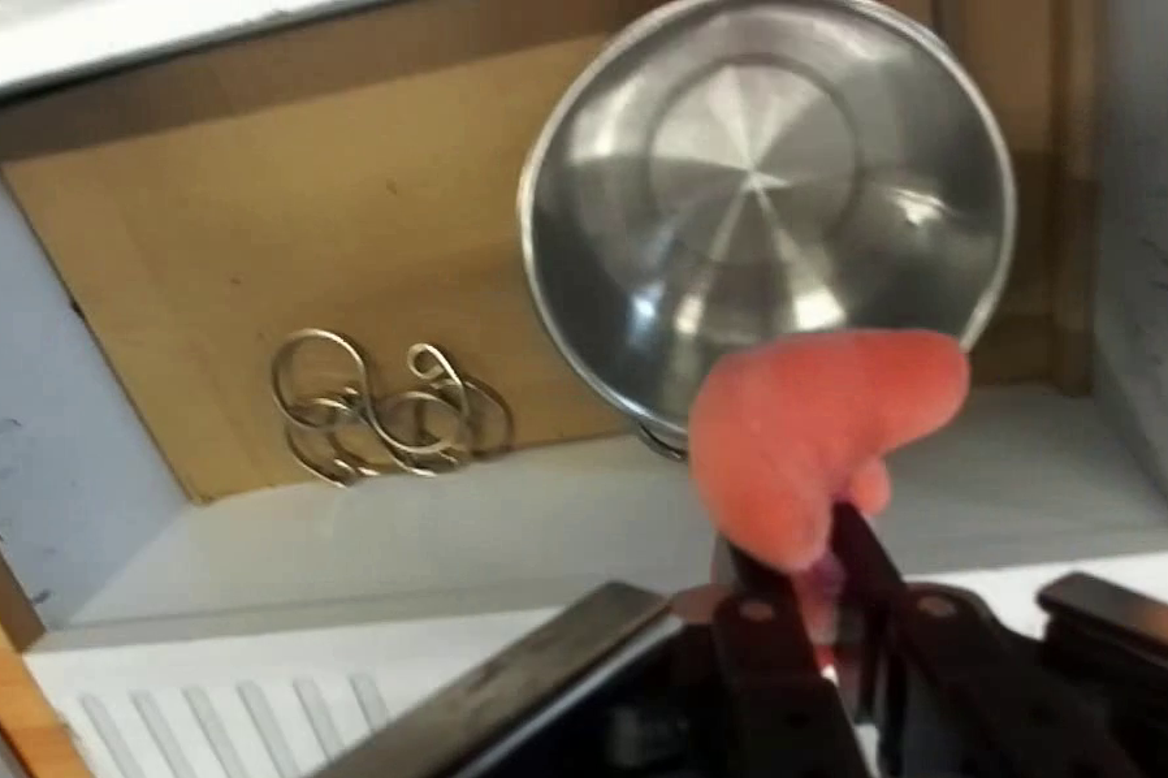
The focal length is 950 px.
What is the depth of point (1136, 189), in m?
0.222
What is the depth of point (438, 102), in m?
0.278
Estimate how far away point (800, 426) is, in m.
0.150
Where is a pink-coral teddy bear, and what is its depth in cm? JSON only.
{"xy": [814, 416], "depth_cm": 15.1}
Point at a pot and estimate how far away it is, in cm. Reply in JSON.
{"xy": [745, 184], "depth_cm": 25.8}
